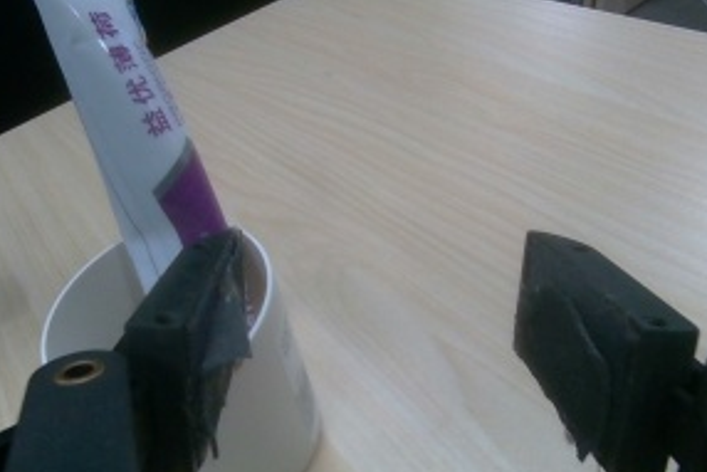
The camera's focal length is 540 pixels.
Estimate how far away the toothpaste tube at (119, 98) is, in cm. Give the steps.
Actual span ≈ 2.6 cm
Edge pixels: (79, 115), (161, 82)
Apparent span = √((161 - 79)² + (115 - 82)²) = 88 px
Depth = focal length · actual span / apparent span = 540 · 2.6 / 88 = 16.0 cm
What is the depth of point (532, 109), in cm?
37.1
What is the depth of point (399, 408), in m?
0.235
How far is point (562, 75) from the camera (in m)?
0.395
